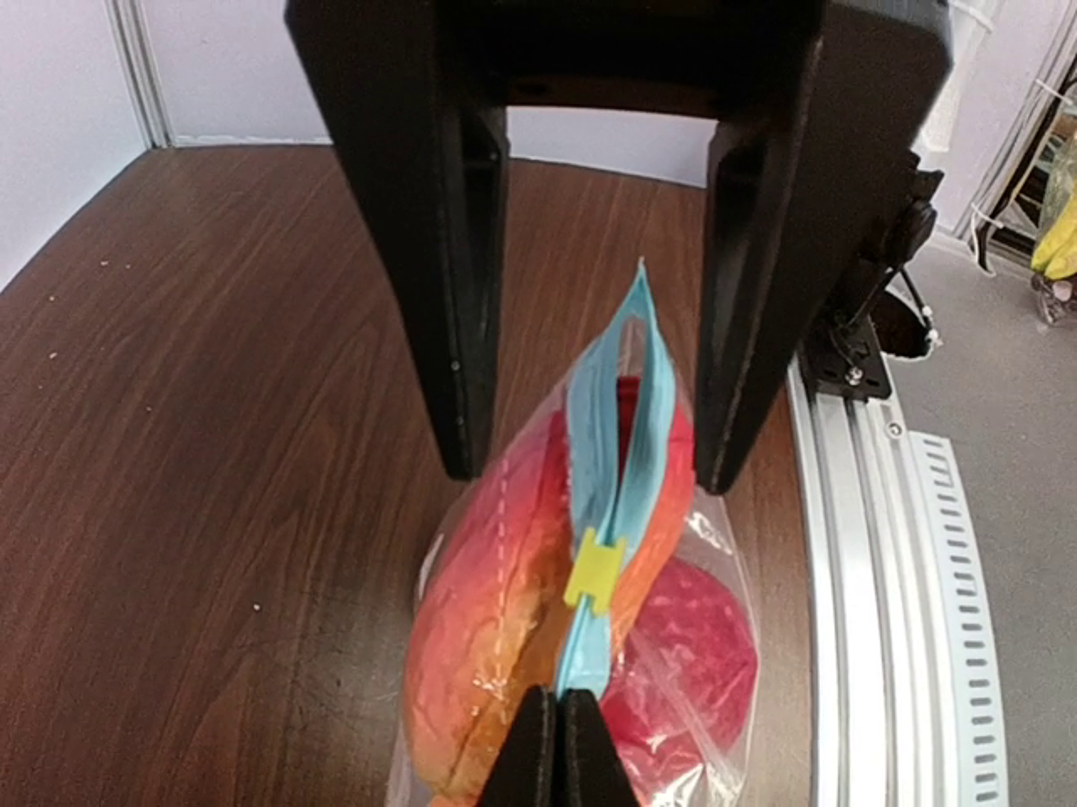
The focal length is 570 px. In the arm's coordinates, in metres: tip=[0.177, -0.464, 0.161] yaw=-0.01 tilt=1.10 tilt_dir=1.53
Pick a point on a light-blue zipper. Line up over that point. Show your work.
Light-blue zipper: pixel (611, 513)
Going straight down, the gripper lands at: (530, 766)
Error right in the image ≈ 0.009 m
Error up in the image ≈ 0.035 m
Image right, in the arm's axes = (cos(yaw), sin(yaw)) = (cos(-0.01), sin(-0.01)) = (1.000, -0.010)
Image up, in the arm's axes = (-sin(yaw), cos(yaw)) = (0.010, 1.000)
Move = error right × image right + error up × image up = 0.009 × (1.000, -0.010) + 0.035 × (0.010, 1.000) = (0.009, 0.035) m
New position = tip + move = (0.177, -0.464) + (0.009, 0.035) = (0.186, -0.429) m
Length of the move = √(0.009² + 0.035²) = 0.036 m
Lined up before moving (within 0.02 m)? 0.036 ≥ 0.02, so no
